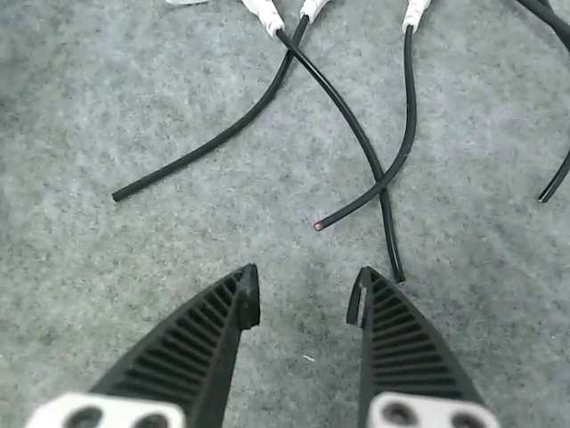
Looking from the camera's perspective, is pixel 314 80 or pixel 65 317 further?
pixel 314 80

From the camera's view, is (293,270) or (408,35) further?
(408,35)

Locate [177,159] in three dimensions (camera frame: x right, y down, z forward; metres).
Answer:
(-0.050, -0.024, 0.175)

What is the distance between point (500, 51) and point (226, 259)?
0.567ft

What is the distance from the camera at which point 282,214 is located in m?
0.171

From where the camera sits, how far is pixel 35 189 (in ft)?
0.548

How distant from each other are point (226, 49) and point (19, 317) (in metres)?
0.144

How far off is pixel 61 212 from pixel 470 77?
0.198 meters

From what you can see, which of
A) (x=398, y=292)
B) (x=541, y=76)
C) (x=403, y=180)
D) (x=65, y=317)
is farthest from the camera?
(x=541, y=76)

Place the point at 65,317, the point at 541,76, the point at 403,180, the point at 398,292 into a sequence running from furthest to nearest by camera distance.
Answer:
the point at 541,76 > the point at 403,180 > the point at 65,317 > the point at 398,292

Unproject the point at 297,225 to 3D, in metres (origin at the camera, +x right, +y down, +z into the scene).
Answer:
(0.001, 0.005, 0.170)

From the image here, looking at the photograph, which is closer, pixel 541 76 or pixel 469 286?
pixel 469 286

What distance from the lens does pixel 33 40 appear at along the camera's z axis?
18.7cm

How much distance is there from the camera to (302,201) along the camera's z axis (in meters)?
0.173

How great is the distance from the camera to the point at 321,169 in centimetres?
17.8

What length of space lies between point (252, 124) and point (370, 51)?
7.2 cm

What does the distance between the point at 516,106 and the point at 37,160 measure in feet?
0.721

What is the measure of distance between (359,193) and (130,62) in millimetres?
121

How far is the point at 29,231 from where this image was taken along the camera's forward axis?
162mm

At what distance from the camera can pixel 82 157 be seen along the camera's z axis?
0.172 meters

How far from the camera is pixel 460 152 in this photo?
0.609ft

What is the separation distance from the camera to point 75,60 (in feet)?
0.608

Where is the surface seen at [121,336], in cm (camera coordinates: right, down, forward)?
(-6.5, 4.6, 15.2)
